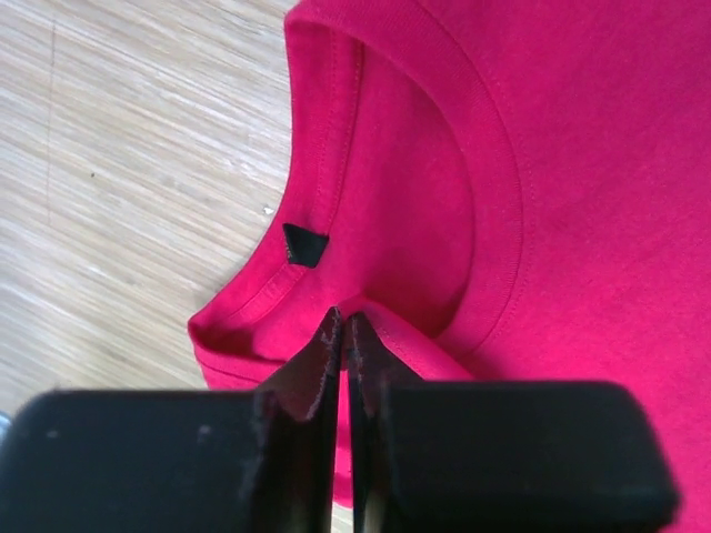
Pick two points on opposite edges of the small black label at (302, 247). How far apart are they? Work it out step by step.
Physical size ≈ 1.5 cm
Edge pixels: (286, 242), (321, 254)
Size in the image = √((321 − 286)² + (254 − 242)²) = 37 px
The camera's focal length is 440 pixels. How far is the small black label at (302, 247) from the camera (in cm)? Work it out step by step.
Depth = focal length × physical size ÷ size in the image = 440 × 1.5 ÷ 37 = 17.8 cm
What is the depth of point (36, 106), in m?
0.187
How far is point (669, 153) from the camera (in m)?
0.123
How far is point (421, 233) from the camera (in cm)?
15.9
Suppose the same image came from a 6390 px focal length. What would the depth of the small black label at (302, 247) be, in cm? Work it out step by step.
Depth = focal length × physical size ÷ size in the image = 6390 × 1.5 ÷ 37 = 259.1 cm
